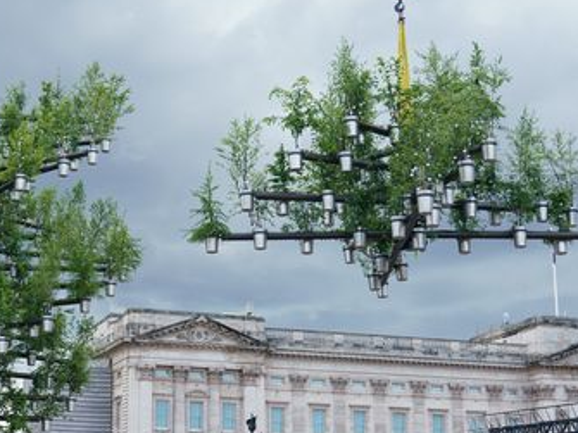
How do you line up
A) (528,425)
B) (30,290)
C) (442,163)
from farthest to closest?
(528,425), (30,290), (442,163)

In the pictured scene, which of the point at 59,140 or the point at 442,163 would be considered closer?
the point at 442,163

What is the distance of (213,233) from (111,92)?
9.16 metres

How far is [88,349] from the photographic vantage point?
2693cm

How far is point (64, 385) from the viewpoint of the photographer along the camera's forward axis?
2627cm

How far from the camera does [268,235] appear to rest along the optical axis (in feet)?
54.5

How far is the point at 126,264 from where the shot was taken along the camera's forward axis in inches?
1029

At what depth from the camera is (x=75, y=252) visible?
25.1 meters

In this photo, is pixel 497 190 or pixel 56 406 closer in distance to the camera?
pixel 497 190

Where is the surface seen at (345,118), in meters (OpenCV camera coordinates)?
(0.79, -1.39, 17.18)

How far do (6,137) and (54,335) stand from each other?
15.4ft

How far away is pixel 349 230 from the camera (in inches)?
668

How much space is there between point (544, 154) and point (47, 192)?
11919mm

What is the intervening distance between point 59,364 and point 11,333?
165 cm

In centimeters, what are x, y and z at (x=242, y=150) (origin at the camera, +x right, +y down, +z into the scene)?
(-67, -94, 1723)

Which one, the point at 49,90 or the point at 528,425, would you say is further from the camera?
the point at 528,425

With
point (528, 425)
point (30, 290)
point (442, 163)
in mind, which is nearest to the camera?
point (442, 163)

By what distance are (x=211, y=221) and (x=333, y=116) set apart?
2399 mm

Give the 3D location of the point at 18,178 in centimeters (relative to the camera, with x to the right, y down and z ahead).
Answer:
(-528, -76, 2293)

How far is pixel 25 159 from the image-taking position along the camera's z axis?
2365cm

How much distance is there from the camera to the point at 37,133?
25368 millimetres

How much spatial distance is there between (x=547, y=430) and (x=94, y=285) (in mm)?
34223

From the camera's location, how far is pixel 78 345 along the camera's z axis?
2650 centimetres
